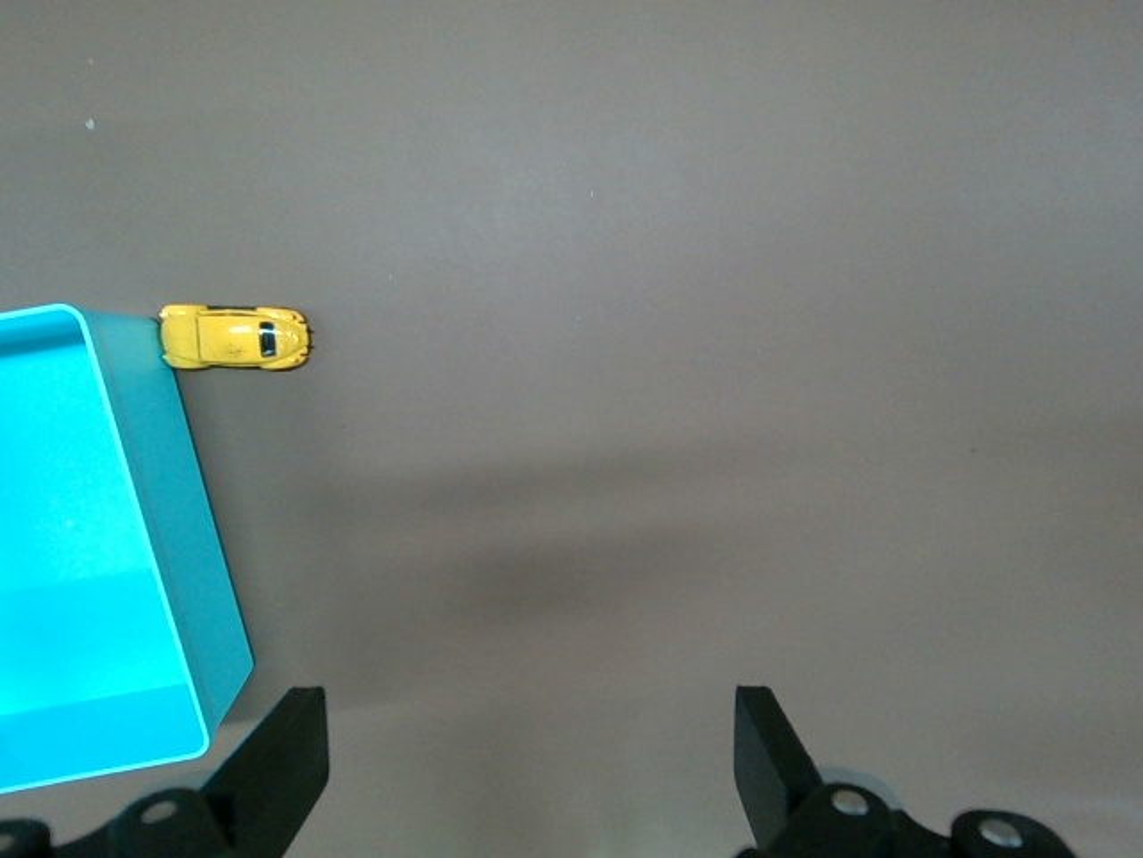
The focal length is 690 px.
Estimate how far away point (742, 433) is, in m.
0.57
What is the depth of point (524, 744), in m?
0.62
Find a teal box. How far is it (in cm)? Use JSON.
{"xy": [125, 651], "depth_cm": 58.5}
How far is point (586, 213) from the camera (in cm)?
52.8
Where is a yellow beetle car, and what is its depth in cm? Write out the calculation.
Position in the image: (268, 338)
Edge pixels: (161, 336), (309, 336)
Size in pixels = 309 - 161 = 148 px
Real size ≈ 10.7 cm
Depth = focal length · real size / size in pixels = 690 · 10.7 / 148 = 49.9 cm
